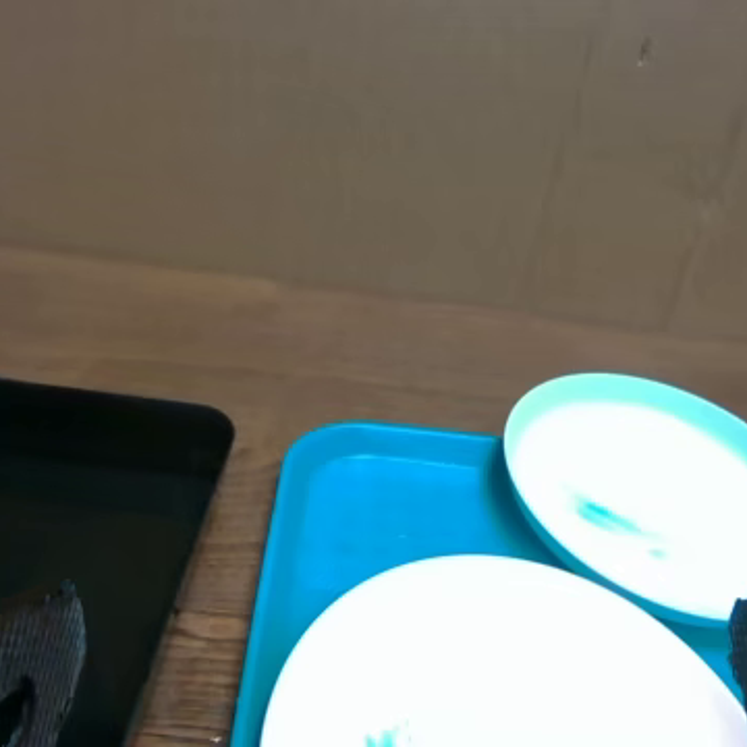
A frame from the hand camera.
(1) Suppose the image were accidentally flipped top-to-bottom. On which side of centre would the black tray at (23,484) then be, right or left?
Solution: left
(2) If you guide a person facing the camera toward the black tray at (23,484) by clock directions, with 12 straight ahead, is it closer to 3 o'clock or 9 o'clock?
Solution: 3 o'clock
